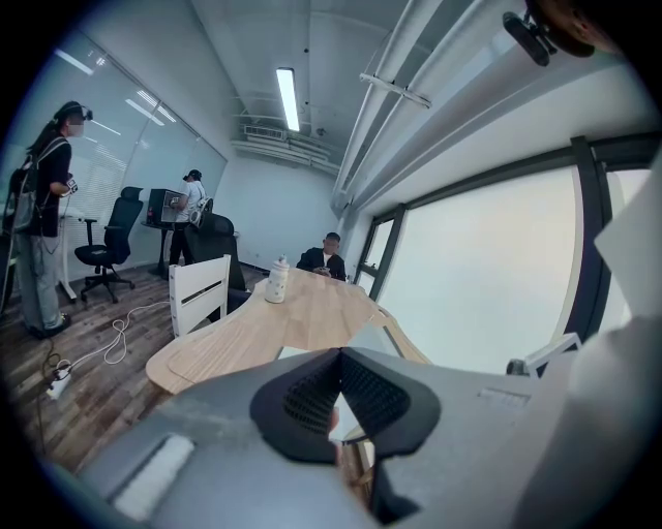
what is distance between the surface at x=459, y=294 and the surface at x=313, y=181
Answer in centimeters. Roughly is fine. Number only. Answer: 351
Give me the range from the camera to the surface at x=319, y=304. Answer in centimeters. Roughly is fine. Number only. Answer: 74
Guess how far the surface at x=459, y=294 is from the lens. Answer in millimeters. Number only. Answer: 782
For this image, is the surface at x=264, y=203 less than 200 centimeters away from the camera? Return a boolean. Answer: False
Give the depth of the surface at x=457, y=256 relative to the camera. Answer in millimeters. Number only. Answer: 862
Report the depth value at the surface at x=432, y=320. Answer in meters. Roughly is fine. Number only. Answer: 0.94
